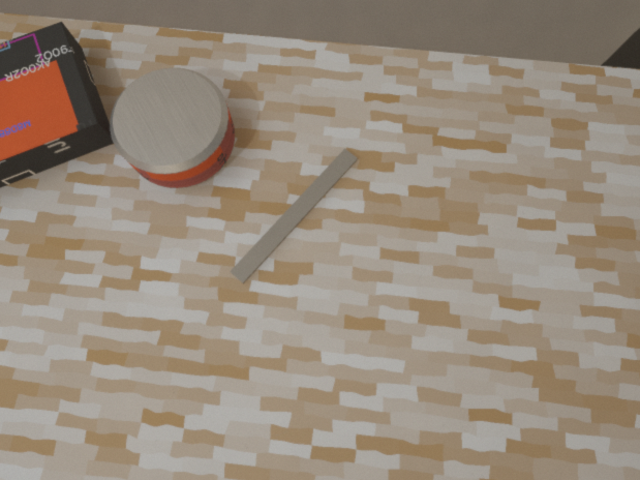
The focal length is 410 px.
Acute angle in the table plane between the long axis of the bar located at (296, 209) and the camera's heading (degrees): 37
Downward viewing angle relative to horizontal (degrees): 75
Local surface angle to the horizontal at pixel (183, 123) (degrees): 0
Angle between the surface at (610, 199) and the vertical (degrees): 90
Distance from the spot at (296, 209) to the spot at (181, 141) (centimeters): 9.4
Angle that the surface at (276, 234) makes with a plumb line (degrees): 89
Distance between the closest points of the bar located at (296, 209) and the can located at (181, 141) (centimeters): 6.0
